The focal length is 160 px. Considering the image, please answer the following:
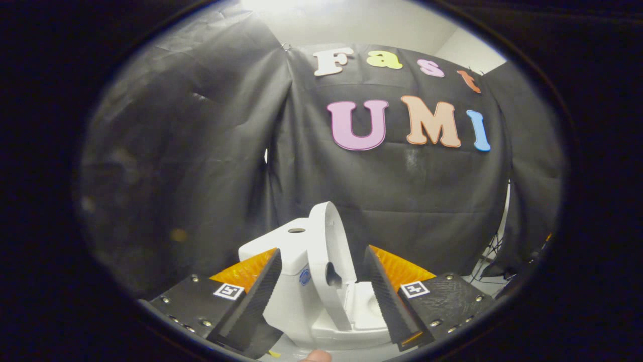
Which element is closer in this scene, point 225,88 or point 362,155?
point 225,88

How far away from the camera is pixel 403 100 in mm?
685

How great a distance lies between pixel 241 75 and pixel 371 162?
797mm

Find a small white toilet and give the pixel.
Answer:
(296, 301)

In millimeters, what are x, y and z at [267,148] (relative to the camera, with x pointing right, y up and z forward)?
(-285, 221, 757)

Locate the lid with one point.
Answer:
(327, 251)

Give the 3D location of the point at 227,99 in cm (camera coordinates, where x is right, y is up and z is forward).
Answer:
(-38.6, 39.6, 47.2)

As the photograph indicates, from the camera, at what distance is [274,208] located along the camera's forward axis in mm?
720

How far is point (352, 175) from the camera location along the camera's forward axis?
0.775 m

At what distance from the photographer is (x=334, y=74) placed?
2.585ft

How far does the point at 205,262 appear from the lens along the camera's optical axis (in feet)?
1.244

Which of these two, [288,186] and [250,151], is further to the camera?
[288,186]

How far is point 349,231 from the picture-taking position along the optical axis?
784mm

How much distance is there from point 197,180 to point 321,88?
2.795 feet

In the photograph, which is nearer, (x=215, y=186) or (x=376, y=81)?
(x=215, y=186)

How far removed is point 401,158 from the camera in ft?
2.364

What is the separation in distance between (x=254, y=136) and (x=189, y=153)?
0.932ft

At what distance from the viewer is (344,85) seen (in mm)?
776

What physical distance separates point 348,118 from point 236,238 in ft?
2.623
